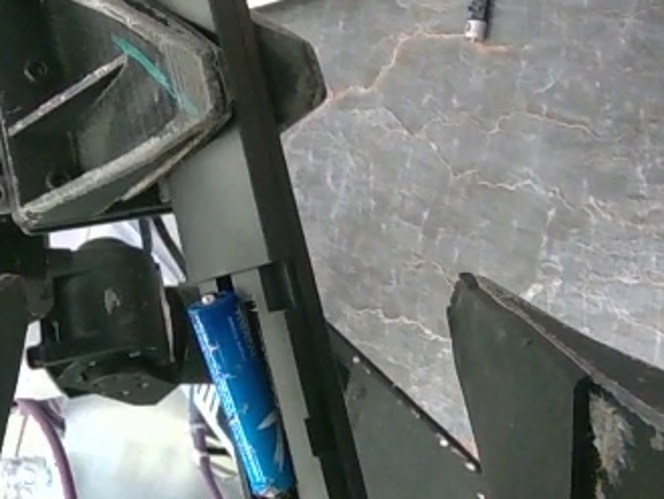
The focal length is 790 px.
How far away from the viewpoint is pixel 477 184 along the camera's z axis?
401mm

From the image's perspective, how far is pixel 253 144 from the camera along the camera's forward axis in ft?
0.498

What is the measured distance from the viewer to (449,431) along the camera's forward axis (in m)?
0.404

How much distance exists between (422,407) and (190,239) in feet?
0.885

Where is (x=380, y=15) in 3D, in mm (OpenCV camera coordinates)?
(28, -139, 465)

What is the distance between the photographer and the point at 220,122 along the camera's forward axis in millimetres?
146

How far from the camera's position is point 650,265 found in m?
0.329

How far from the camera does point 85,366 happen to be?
1.402 ft

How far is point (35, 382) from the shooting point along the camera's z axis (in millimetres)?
426

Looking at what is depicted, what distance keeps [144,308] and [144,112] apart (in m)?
0.292

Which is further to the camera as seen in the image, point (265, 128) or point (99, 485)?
point (99, 485)

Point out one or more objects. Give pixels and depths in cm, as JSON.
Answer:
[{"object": "blue battery", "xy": [245, 388], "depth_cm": 16.2}]

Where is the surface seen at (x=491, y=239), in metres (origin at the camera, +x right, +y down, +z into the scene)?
(0.076, -0.005, 0.392)

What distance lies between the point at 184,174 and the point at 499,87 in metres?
0.259

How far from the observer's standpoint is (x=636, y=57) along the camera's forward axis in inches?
13.35

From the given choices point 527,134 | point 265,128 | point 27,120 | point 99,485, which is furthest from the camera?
point 99,485

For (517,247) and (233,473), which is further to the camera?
(233,473)

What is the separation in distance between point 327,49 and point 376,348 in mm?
193
